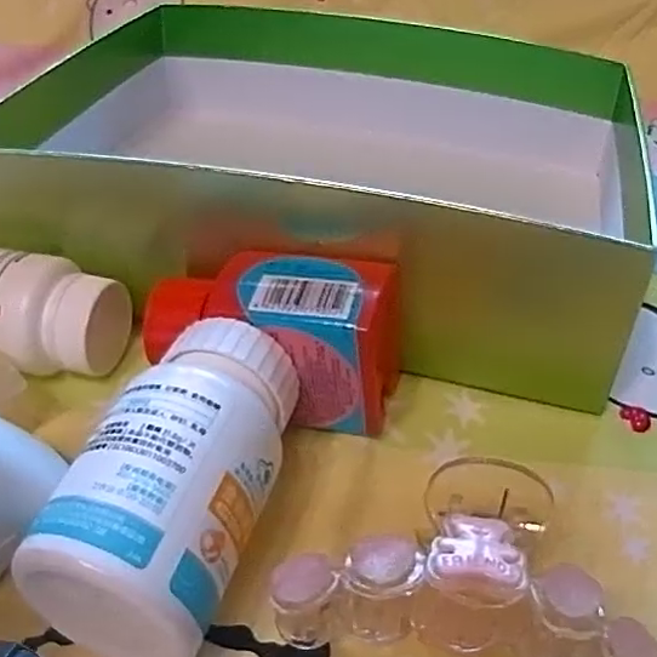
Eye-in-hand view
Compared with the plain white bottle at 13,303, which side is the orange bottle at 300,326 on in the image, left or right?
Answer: Right.
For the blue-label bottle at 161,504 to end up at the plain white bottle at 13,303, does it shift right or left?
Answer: Left.
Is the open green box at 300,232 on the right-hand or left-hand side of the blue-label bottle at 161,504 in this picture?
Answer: Right.
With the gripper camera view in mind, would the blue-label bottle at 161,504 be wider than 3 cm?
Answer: Yep.
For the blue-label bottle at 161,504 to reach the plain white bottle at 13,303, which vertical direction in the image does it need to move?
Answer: Up.
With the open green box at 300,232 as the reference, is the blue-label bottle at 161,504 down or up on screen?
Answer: Down.
